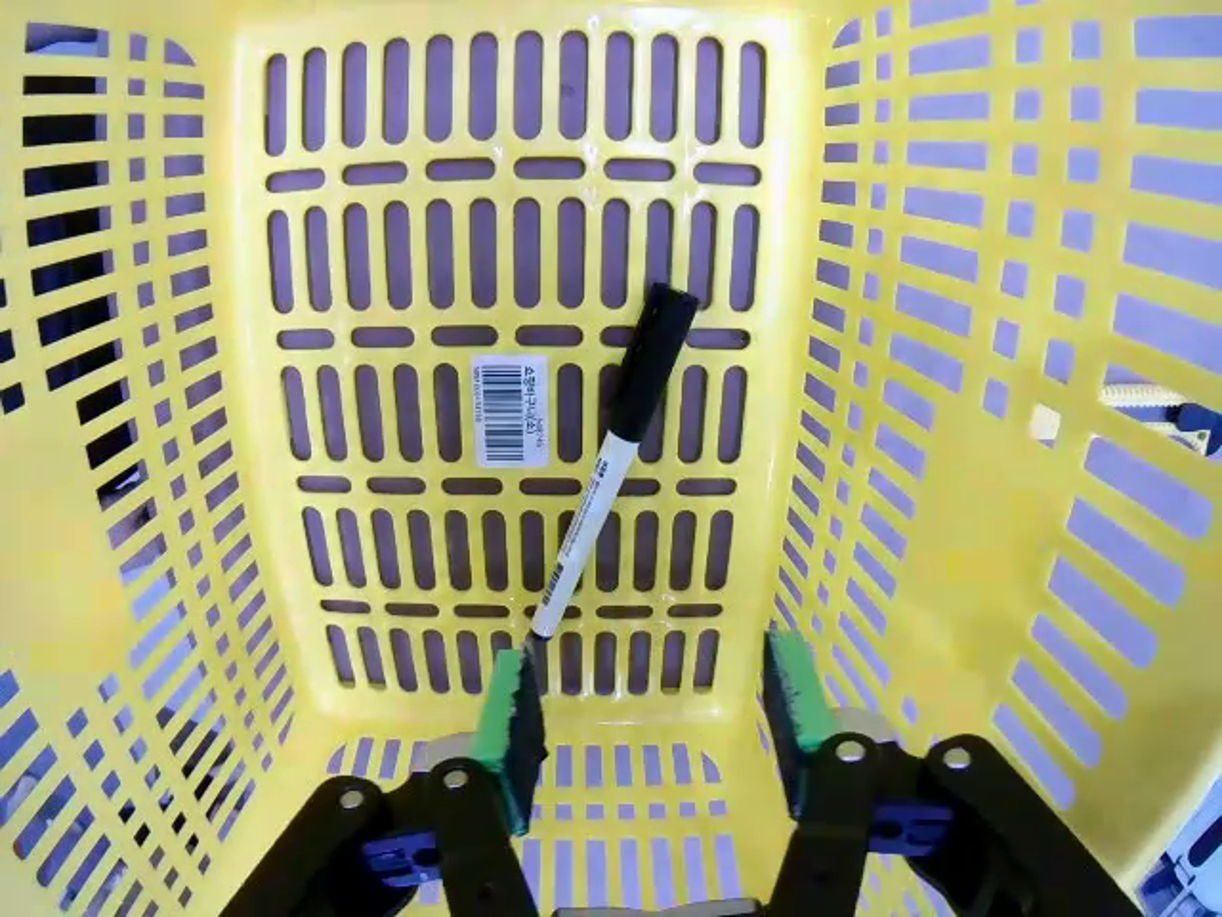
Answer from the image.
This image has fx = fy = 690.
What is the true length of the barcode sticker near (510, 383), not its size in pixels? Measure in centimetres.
3.8 cm
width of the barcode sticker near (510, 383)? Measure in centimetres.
2.5 cm
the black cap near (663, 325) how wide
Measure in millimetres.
15 mm
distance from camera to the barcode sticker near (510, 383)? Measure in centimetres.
22.2 cm
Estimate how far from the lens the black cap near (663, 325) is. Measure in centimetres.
20.5 cm
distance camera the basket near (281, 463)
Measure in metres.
0.230 m
